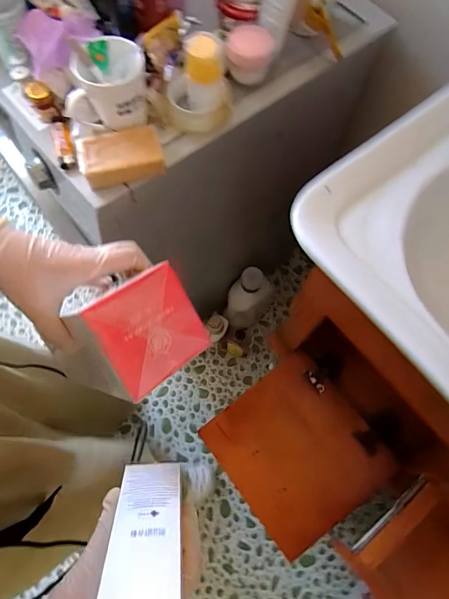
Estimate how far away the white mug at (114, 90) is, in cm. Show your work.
Endpoints: (111, 36), (111, 130)
Real span ~ 12.0 cm
Span in the image = 130 - 36 = 94 px
Focal length ~ 380 px
Distance = focal length * real span / span in the image = 380 * 12.0 / 94 = 48.5 cm
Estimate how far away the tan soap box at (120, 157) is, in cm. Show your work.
Endpoints: (78, 167), (162, 149)
Real span ~ 11.4 cm
Span in the image = sqrt((162 - 78)**2 + (167 - 149)**2) = 86 px
Distance = focal length * real span / span in the image = 380 * 11.4 / 86 = 50.4 cm
